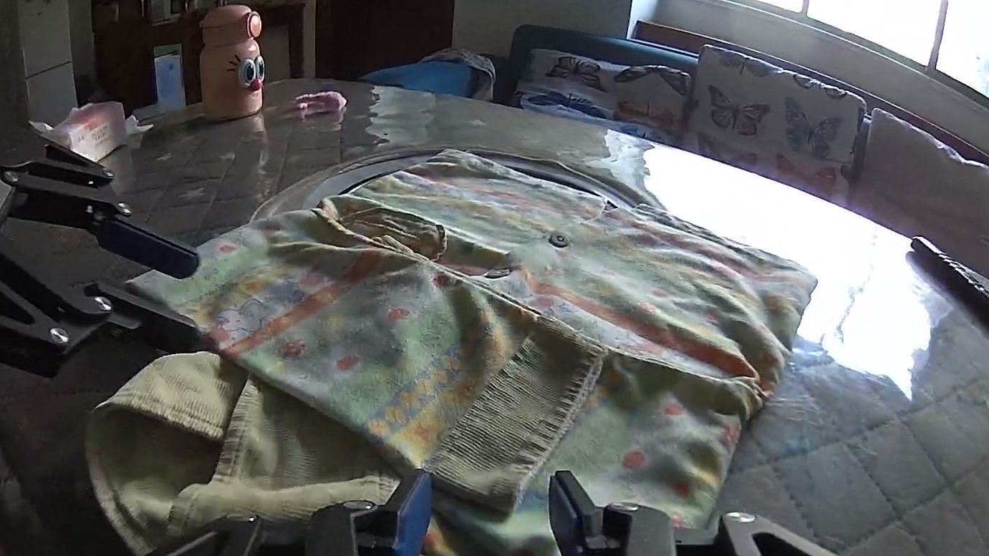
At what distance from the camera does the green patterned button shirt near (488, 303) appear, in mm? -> 254 mm
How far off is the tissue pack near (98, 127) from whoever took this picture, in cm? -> 45.0 cm
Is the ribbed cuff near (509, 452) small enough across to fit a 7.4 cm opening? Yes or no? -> Yes
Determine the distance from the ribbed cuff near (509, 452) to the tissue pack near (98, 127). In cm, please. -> 60.4 cm
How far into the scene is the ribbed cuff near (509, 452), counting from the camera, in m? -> 0.193 m
